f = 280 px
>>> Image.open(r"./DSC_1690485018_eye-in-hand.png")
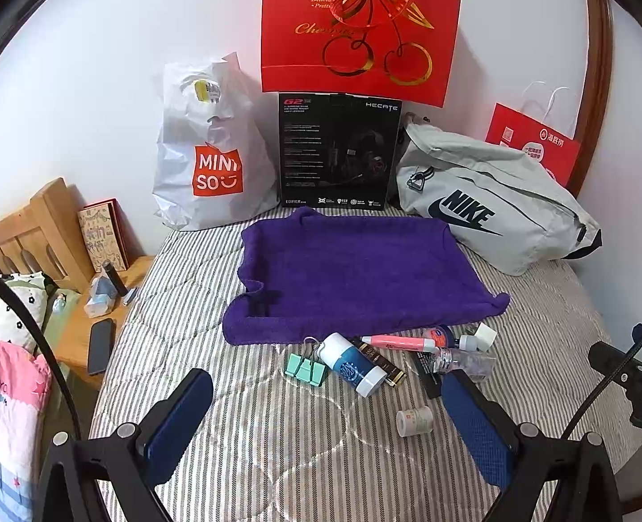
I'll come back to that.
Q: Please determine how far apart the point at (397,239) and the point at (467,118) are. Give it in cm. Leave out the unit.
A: 34.6
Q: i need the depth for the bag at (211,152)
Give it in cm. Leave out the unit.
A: 38.5
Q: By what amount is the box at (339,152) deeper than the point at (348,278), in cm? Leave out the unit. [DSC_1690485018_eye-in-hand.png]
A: 7.2
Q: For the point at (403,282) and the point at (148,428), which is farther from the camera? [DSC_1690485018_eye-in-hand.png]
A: point at (403,282)
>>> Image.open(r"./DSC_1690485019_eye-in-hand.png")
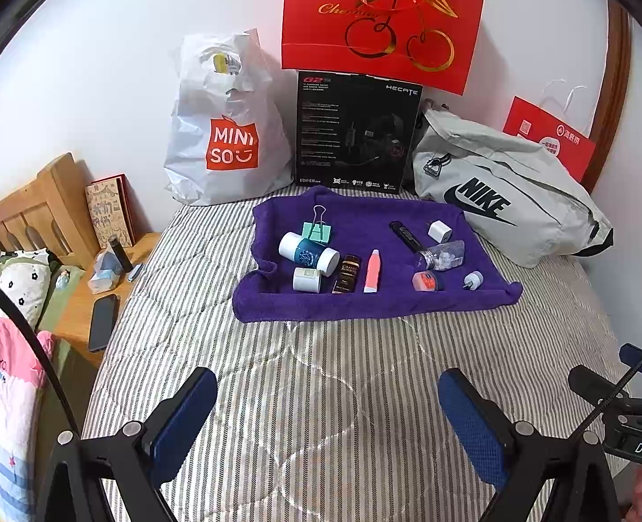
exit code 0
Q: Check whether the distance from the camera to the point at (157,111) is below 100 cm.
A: Yes.
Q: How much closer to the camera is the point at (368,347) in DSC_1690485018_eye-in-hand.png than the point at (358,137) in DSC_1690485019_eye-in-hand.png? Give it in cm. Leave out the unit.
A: 14.8
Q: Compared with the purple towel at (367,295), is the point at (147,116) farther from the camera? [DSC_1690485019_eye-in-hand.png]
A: Yes.
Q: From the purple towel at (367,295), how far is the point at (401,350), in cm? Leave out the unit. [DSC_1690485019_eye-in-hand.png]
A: 7.6
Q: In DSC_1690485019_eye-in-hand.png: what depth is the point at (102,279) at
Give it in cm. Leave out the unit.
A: 52.1
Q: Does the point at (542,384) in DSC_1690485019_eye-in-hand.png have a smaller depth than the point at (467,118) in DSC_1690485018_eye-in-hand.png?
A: Yes.
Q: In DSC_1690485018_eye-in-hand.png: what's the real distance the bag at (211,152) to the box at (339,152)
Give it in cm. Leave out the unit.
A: 22.1
